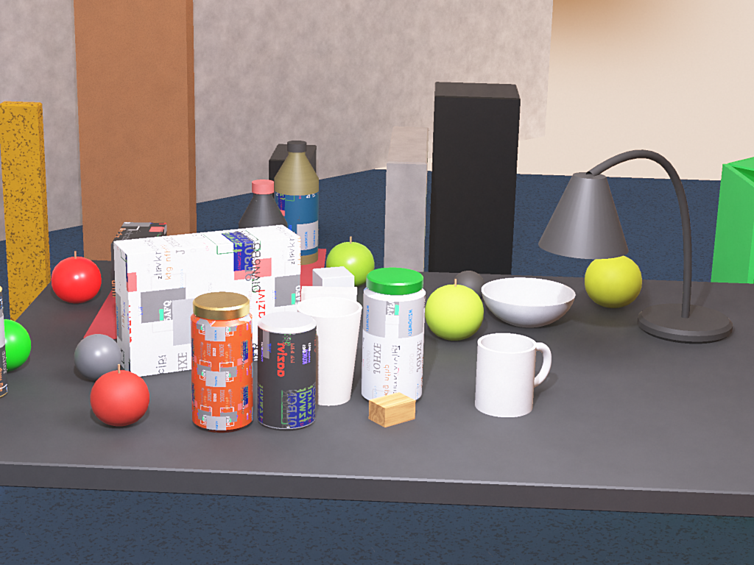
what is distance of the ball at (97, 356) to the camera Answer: 1.67m
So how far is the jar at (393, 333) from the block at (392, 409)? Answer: 0.09m
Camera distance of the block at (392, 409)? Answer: 1.59m
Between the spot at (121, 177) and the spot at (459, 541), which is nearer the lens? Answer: the spot at (459, 541)
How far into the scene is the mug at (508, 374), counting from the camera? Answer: 1.61m
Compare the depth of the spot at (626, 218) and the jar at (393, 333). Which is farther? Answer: the spot at (626, 218)
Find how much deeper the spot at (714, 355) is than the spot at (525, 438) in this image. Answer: 0.27m
